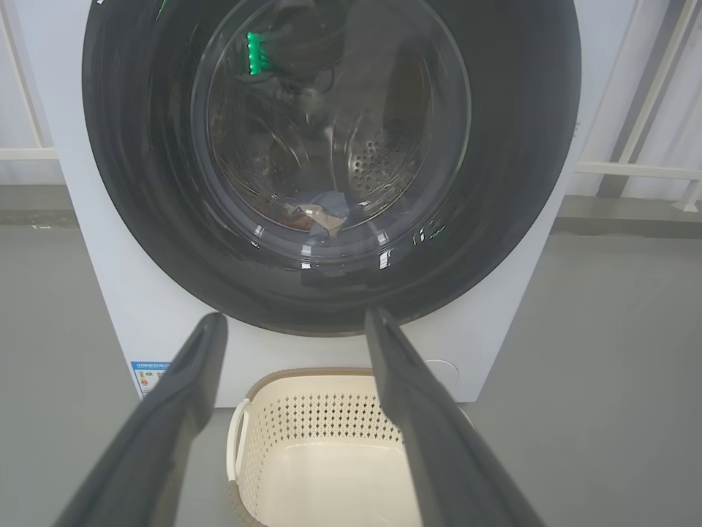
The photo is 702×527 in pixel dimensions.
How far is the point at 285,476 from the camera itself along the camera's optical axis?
0.53 meters

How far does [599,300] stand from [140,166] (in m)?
1.19

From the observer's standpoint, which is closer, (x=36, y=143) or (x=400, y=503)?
(x=400, y=503)

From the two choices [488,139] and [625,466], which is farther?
[625,466]

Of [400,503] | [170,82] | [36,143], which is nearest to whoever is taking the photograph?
[170,82]

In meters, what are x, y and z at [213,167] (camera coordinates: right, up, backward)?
(-0.164, 0.115, -0.415)

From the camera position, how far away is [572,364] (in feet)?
2.74

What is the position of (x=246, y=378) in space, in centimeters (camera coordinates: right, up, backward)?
(-16.9, -18.9, -56.0)

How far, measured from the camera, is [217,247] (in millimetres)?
419

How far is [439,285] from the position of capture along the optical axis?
1.534 ft

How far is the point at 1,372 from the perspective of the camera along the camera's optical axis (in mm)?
604

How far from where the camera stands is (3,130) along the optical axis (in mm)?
956

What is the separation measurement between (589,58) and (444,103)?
0.15m

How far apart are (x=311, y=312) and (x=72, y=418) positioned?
0.49 meters

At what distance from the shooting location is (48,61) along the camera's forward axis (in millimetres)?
321

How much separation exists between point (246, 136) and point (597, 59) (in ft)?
1.27

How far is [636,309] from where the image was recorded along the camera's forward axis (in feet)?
3.47

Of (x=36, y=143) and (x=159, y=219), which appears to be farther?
(x=36, y=143)

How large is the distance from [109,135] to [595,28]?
0.50m

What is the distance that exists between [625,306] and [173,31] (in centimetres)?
124.1

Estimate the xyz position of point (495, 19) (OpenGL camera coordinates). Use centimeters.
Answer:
(13.0, 22.1, -34.3)

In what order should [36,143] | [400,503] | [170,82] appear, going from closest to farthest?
1. [170,82]
2. [400,503]
3. [36,143]

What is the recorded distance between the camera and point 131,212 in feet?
1.22
